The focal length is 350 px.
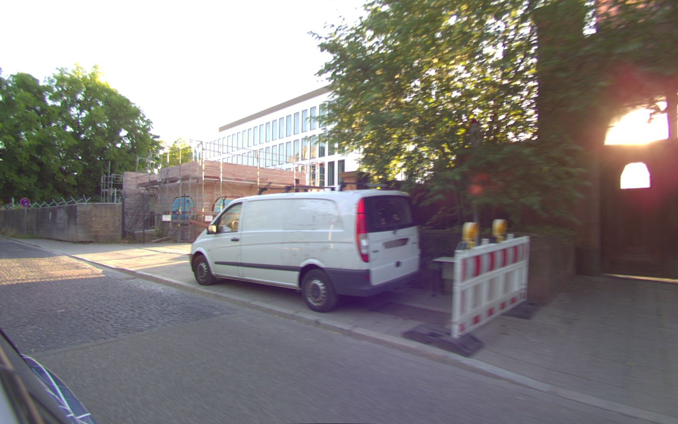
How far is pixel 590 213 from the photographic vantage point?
773 centimetres

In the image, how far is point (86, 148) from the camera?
41297mm

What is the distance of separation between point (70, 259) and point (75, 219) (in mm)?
7770

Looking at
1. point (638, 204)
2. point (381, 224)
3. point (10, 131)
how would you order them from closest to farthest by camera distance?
point (381, 224) → point (638, 204) → point (10, 131)

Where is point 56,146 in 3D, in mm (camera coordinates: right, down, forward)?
(-27059, -6135, 34384)

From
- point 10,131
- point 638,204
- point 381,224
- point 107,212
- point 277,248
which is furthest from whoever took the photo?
point 10,131

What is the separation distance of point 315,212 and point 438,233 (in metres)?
2.71

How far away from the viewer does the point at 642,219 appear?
7.52 metres

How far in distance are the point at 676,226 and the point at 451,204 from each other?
15.0 ft

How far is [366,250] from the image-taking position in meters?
4.87

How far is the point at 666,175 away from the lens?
7253mm

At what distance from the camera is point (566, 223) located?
795 cm

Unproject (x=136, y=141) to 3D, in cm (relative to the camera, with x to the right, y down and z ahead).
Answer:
(-2213, -750, 3952)

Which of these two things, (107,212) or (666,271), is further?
(107,212)

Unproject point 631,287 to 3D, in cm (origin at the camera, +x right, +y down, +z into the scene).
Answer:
(564, 141, 669)

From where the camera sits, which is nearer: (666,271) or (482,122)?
(482,122)

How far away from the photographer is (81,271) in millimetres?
10630

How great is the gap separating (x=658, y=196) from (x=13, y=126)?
44.7 meters

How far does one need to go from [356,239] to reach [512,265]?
2.16 m

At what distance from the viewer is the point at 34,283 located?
27.1ft

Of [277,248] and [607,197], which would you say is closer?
[277,248]

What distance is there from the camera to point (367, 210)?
195 inches

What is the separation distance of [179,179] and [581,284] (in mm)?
19470
